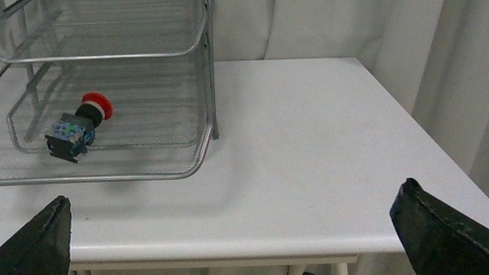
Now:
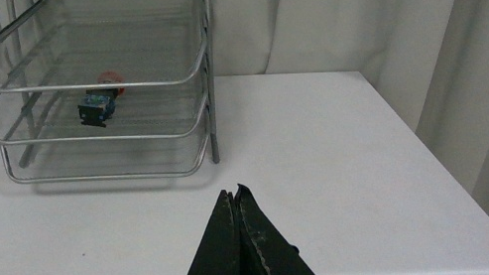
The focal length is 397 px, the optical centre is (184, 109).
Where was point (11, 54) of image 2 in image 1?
[16, 32]
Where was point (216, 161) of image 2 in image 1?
[216, 137]
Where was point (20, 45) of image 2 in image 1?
[25, 23]
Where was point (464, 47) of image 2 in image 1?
[458, 33]
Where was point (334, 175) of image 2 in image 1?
[330, 150]
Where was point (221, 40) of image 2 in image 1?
[221, 25]
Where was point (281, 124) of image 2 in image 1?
[279, 104]
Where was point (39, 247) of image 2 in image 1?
hidden
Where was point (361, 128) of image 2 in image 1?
[357, 108]
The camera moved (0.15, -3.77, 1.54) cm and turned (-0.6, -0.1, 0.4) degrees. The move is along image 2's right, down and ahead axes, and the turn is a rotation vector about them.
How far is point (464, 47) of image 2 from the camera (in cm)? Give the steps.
Match in image 1: (458, 33)
Lens distortion: small
Corrected for the turn = (458, 33) rotated by (0.6, 0.1, -0.4) degrees = (459, 27)
Disparity in y = 27 − 47 = -20 px
Pixels from centre = 27 − 109 = -82 px
Depth = (focal length × move down − pixels from centre × move ahead) ÷ disparity = (397 × (-3.77) − (-82) × 1.54) ÷ (-20) = (-1496.69 − (-126.28)) ÷ (-20) = -1370.41 ÷ (-20) = 68.5 cm
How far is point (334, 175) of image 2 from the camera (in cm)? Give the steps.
Match in image 1: (330, 150)
Lens distortion: small
Corrected for the turn = (330, 150) rotated by (0.6, 0.1, -0.4) degrees = (331, 145)
Disparity in y = 145 − 175 = -30 px
Pixels from centre = 145 − 109 = 36 px
Depth = (focal length × move down − pixels from centre × move ahead) ÷ disparity = (397 × (-3.77) − 36 × 1.54) ÷ (-30) = (-1496.69 − 55.44) ÷ (-30) = -1552.13 ÷ (-30) = 51.7 cm
